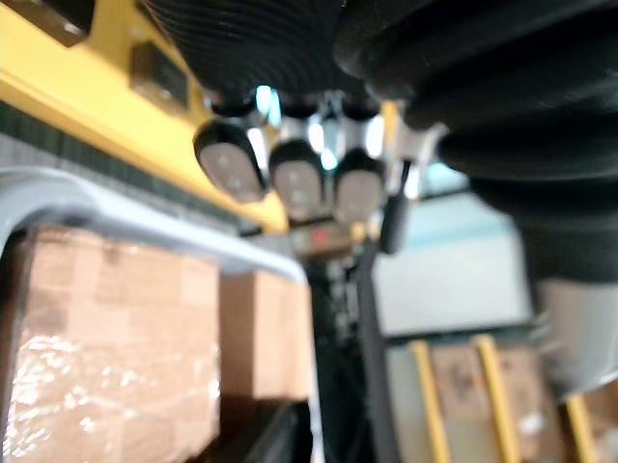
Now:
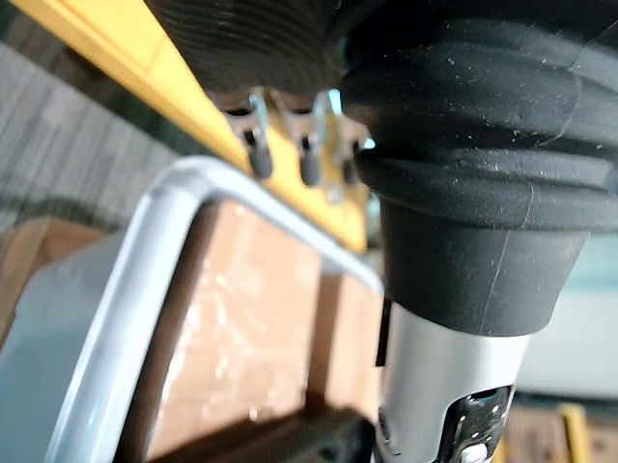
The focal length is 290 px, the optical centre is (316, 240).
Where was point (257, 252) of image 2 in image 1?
[117, 286]
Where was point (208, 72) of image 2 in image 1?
on the gripper
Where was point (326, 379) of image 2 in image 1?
[249, 392]
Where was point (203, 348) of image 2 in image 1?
[47, 443]
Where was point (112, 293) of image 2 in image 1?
out of view
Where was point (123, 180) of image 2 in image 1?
out of view
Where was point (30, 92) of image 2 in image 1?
out of view
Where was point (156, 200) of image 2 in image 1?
out of view
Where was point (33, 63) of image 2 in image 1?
out of view
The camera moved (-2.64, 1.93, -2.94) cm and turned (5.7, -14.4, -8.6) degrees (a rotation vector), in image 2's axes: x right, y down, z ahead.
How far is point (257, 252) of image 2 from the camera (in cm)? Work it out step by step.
In image 1: (117, 286)
Lens distortion: small
With the camera's turn undone = (117, 286) rotated by (-5.7, 14.4, 8.6) degrees = (202, 286)
Disparity in x = 202 - 257 = -55 px
Pixels from centre = 202 - 316 = -114 px
Depth = (focal length * move right - pixels from centre * move ahead) / disparity = (290 * (-2.64) - (-114) * (-2.94)) / (-55) = (-765.6 - 335.16) / (-55) = -1100.76 / (-55) = 20.0 cm
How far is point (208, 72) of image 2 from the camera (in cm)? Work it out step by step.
In image 1: it moves with the camera, so can't triangulate
Estimated depth ~ 8.4 cm
